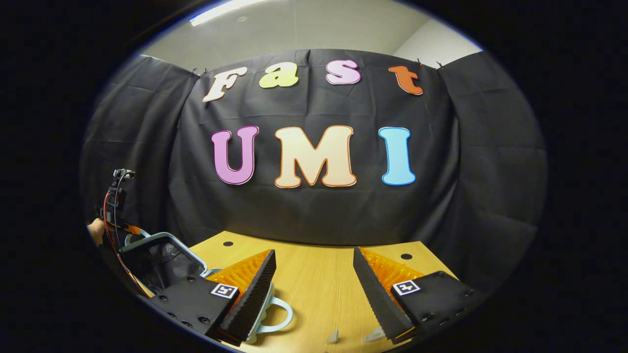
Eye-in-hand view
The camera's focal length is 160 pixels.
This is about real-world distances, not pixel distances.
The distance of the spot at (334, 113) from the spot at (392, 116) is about 28.0 cm.
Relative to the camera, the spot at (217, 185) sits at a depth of 67.6 cm.
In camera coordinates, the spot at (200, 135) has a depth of 67.1 cm.
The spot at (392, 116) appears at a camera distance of 62.8 cm.
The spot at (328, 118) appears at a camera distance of 64.8 cm.
